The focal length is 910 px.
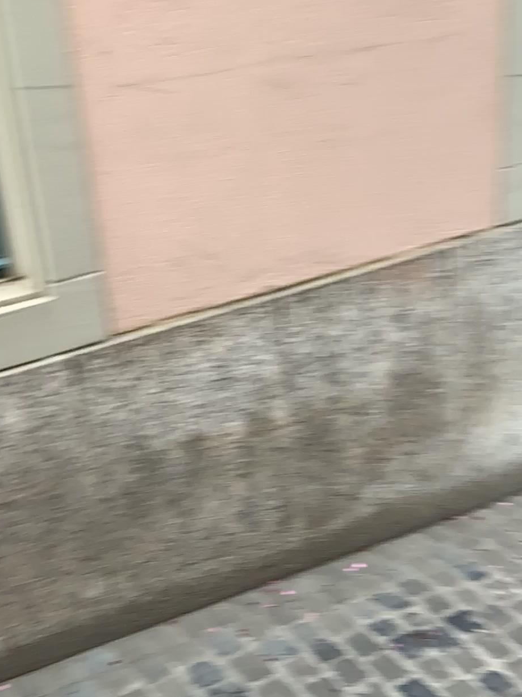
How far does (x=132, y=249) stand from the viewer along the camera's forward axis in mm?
2189

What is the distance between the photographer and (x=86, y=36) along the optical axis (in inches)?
77.6

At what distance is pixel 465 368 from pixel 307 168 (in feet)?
2.95

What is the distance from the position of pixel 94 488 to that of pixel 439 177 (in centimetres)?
132

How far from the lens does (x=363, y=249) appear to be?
8.45 feet

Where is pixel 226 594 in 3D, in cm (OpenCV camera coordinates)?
(-10, 71, 261)

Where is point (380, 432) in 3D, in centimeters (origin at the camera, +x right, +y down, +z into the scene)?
(36, 26, 277)

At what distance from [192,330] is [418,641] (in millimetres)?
1037

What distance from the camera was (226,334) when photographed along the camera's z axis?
2384 mm

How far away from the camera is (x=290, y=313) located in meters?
2.48

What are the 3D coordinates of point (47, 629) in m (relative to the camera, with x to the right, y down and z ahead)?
(-0.55, 0.72, 2.31)

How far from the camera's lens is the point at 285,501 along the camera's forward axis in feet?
8.64

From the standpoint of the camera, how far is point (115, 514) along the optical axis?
2.33 metres

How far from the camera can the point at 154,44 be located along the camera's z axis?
81.5 inches

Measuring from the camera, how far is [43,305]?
211cm

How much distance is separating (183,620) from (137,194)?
3.87 feet
